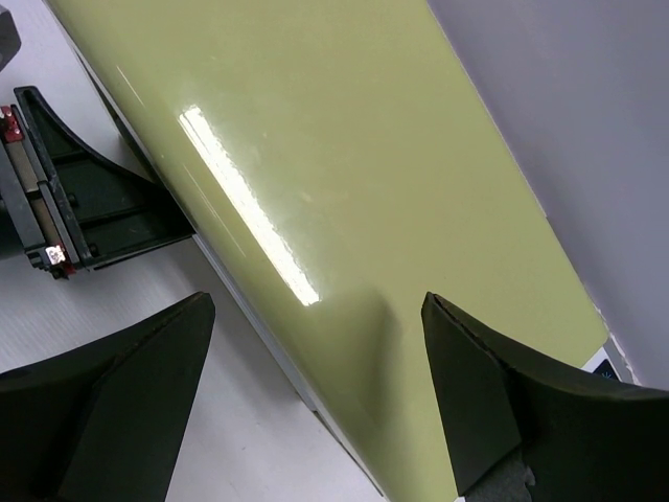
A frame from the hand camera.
pixel (x=133, y=228) depth (centimeters) ... 23.4
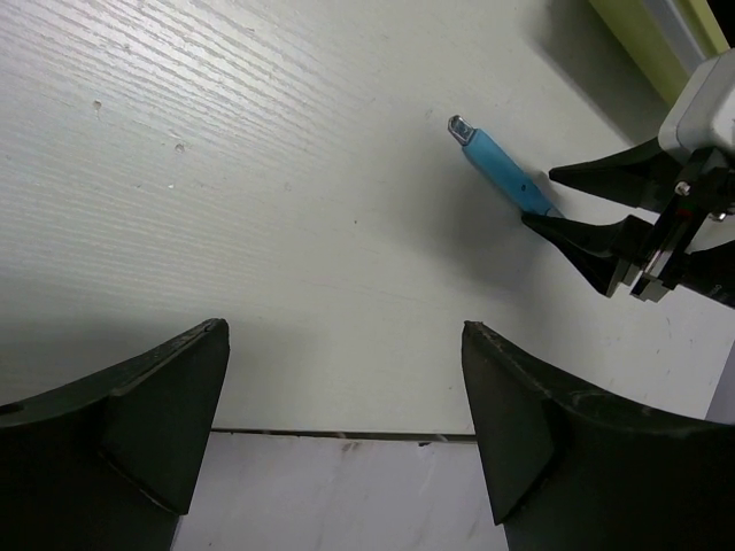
pixel (x=287, y=309) depth (centimeters) ... 24.4
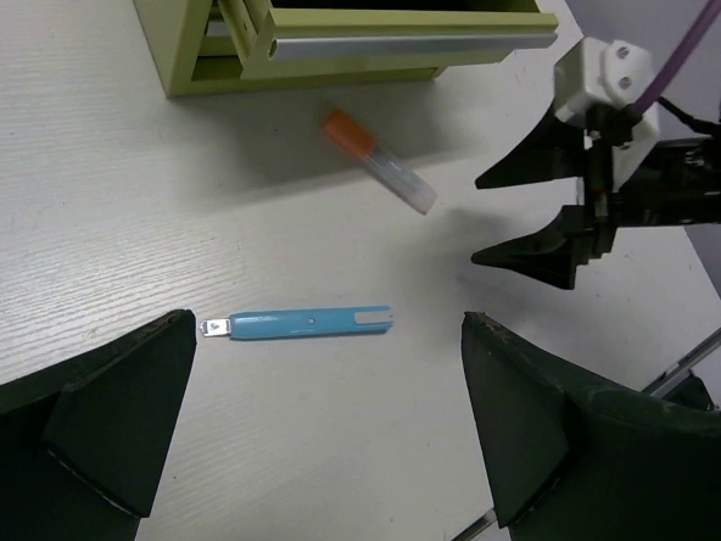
pixel (x=618, y=28) depth (centimeters) ... 67.6
